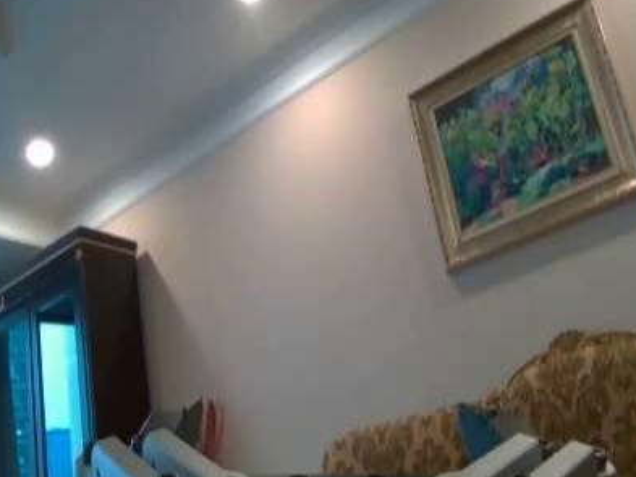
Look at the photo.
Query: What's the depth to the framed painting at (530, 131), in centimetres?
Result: Roughly 219.8 centimetres from the viewpoint.
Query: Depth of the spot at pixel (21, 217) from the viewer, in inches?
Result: About 132.7 inches from the camera.
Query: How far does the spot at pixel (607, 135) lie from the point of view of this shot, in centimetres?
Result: Close to 205.9 centimetres.
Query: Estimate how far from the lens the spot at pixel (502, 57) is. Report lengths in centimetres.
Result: I'd estimate 228.2 centimetres.
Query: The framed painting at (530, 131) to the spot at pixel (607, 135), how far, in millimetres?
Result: I get 280 millimetres.
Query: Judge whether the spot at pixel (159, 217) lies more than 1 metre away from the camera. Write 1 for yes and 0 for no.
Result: 1
